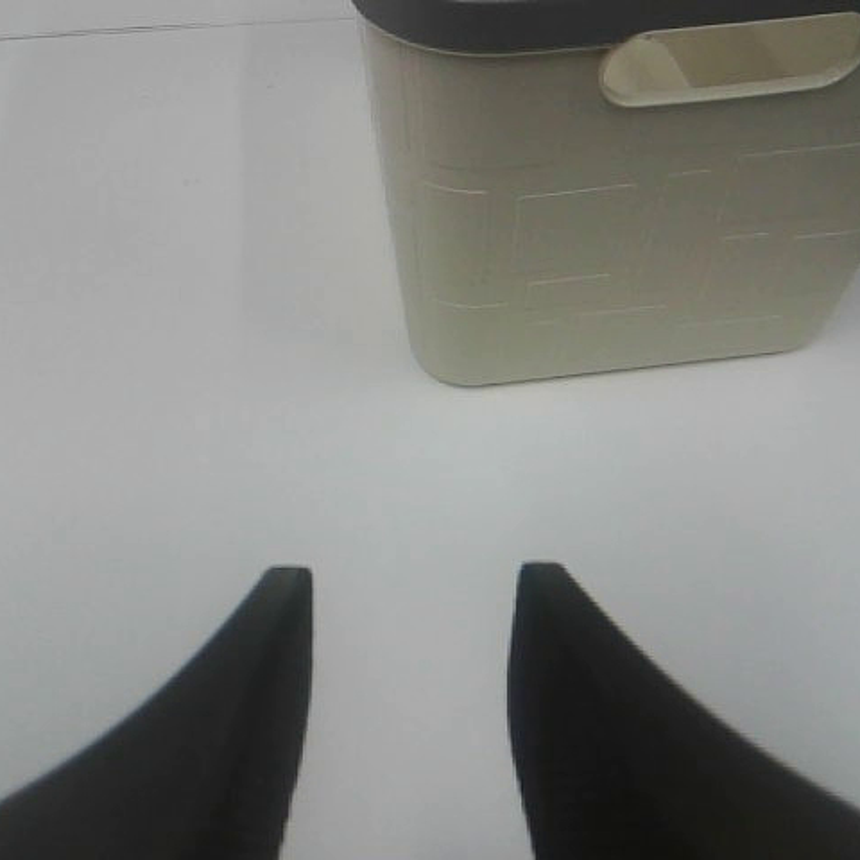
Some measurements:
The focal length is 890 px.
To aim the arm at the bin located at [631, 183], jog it eighty-eight millimetres to the right and twenty-seven millimetres up.
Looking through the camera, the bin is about three hundred thirty-seven millimetres away.
